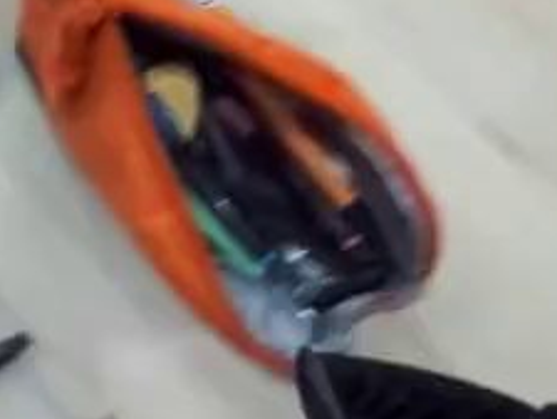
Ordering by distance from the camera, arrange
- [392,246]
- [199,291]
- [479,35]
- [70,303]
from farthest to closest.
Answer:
[479,35], [70,303], [392,246], [199,291]

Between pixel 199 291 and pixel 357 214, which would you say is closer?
pixel 199 291

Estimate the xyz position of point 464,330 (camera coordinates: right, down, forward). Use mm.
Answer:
(83, 57, 443)

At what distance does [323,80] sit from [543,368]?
17.5 cm

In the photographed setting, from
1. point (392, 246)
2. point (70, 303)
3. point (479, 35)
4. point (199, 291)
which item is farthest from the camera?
point (479, 35)

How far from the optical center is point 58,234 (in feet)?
1.466

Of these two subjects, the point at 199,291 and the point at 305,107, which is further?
the point at 305,107

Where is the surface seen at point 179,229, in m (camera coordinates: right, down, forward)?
(-0.040, 0.008, 0.370)

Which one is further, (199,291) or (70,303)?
(70,303)

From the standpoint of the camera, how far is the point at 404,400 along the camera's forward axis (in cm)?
16.3

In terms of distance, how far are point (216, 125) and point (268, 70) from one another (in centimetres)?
6.9

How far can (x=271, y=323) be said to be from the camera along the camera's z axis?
1.273ft

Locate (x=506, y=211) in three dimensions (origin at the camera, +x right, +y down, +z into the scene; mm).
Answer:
(103, 2, 457)

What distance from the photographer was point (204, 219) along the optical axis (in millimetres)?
416

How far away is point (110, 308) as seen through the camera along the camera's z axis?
17.31 inches

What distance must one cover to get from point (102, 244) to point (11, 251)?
0.047m

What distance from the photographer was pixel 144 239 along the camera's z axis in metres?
0.381

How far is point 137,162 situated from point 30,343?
0.121 metres

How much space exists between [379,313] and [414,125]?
0.306 feet

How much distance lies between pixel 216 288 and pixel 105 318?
10.1cm

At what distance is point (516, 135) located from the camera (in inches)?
18.36

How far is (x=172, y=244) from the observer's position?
369 millimetres

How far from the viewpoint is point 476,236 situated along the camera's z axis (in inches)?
17.87
